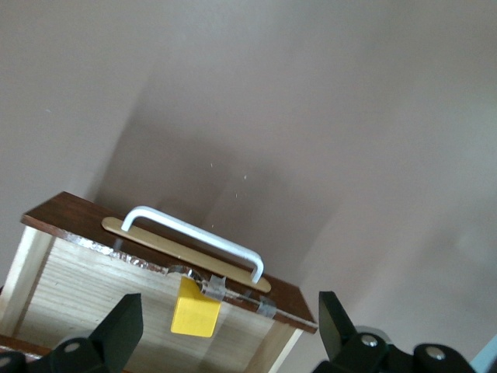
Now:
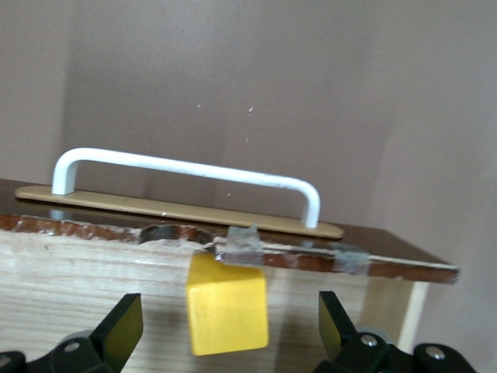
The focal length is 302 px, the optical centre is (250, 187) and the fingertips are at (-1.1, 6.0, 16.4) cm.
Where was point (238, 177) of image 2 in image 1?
[225, 247]
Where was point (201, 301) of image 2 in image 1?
[184, 306]
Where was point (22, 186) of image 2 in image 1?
[105, 217]
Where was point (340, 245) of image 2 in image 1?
[264, 299]
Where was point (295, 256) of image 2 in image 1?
[240, 300]
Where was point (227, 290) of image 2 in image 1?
[199, 304]
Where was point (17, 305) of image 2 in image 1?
[70, 273]
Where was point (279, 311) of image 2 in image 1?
[223, 317]
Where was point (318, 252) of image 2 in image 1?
[251, 301]
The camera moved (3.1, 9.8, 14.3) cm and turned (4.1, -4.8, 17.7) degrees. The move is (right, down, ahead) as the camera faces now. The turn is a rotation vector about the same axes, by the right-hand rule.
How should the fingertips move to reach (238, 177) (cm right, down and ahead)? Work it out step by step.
Match in image 1: (225, 247)
Lens distortion: small
With the camera's turn undone = (225, 247) rotated by (-4.1, 4.8, -17.7) degrees = (273, 270)
Shift in y = 270 − 177 = 93 px
Pixels from centre = 270 − 187 = 83 px
Depth = (focal length × move down − pixels from centre × move ahead) ÷ shift = (302 × 9.8 − 83 × 14.3) ÷ 93 = (2959.6 − 1186.9) ÷ 93 = 1772.7 ÷ 93 = 19.1 cm
Right of the camera = (x − centre x) × depth ÷ focal length = (238 − 250) × 19.1 ÷ 302 = -0.8 cm
Down from the camera = (y − centre y) × depth ÷ focal length = (177 − 187) × 19.1 ÷ 302 = -0.6 cm
From the fingertips = (right, down, depth) − fingertips = (-0.8, -0.6, 19.1) − (-1.1, 6.0, 16.4) = (0.3, -6.6, 2.7) cm
Would closing now pinch that exact spot? no
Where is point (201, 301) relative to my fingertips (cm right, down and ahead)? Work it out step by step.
Match in image 1: (184, 306)
Lens distortion: small
With the camera's turn undone = (184, 306) rotated by (-4.1, 4.8, -17.7) degrees = (251, 341)
Shift in x = 251 − 201 = 50 px
Pixels from centre = 251 − 250 = 1 px
Depth = (focal length × move right − pixels from centre × move ahead) ÷ shift = (302 × 3.1 − 1 × 14.3) ÷ 50 = (936.2 − 14.3) ÷ 50 = 921.9 ÷ 50 = 18.4 cm
Right of the camera = (x − centre x) × depth ÷ focal length = (201 − 250) × 18.4 ÷ 302 = -3.0 cm
Down from the camera = (y − centre y) × depth ÷ focal length = (301 − 187) × 18.4 ÷ 302 = 6.9 cm
From the fingertips = (right, down, depth) − fingertips = (-3.0, 6.9, 18.4) − (-1.1, 6.0, 16.4) = (-1.9, 0.9, 2.0) cm
Would closing now pinch that exact spot? no
